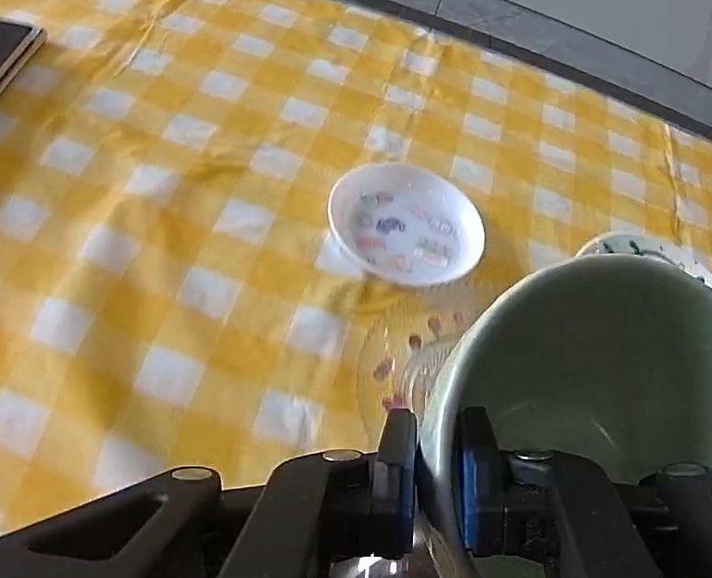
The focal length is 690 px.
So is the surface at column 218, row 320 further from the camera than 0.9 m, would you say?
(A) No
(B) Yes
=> (A)
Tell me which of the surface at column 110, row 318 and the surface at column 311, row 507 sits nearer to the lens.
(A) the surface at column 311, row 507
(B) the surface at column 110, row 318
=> (A)
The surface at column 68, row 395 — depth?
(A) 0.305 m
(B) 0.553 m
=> (A)
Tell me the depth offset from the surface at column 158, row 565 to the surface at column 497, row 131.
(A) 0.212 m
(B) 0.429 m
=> (B)
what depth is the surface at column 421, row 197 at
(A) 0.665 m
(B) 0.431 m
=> (B)
